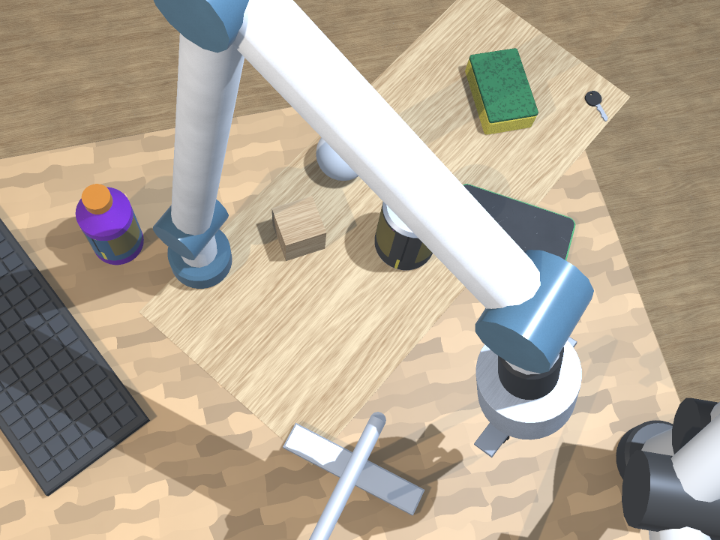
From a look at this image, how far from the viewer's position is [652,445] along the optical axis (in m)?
0.922

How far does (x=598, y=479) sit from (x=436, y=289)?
0.285 m

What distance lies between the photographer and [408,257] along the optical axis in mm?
996

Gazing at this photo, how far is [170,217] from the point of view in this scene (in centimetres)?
89.1

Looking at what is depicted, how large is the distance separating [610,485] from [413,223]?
577 mm

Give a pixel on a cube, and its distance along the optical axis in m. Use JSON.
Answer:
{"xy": [298, 228], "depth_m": 0.994}

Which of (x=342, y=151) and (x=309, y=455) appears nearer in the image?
(x=342, y=151)

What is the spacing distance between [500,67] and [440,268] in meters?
0.281

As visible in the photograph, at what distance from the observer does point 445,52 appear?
3.786 ft

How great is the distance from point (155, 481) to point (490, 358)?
0.438m

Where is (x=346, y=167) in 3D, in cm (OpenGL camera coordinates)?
(-1.7, 12.2, -102.5)

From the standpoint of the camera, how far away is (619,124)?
2.148 m

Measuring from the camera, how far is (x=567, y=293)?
54.2cm

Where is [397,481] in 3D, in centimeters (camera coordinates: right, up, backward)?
(4.1, -23.2, -93.9)

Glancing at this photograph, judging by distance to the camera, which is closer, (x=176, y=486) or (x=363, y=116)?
(x=363, y=116)

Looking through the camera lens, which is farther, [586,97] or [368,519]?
[586,97]

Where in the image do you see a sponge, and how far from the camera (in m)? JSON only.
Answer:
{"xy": [501, 91], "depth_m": 1.096}

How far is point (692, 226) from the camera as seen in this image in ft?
6.771

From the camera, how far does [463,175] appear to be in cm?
109.1
